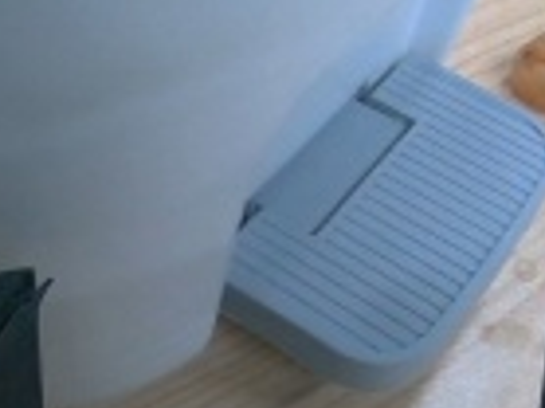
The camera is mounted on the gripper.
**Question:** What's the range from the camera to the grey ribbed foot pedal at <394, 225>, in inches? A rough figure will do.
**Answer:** Depth: 6 in.

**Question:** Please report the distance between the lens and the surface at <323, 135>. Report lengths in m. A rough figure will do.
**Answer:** Around 0.16 m.

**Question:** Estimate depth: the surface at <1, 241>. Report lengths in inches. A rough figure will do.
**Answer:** About 3 in from the camera.

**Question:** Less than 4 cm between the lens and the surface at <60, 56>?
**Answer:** no

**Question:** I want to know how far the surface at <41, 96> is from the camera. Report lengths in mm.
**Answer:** 86 mm or so.

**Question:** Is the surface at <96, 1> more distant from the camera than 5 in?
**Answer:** no

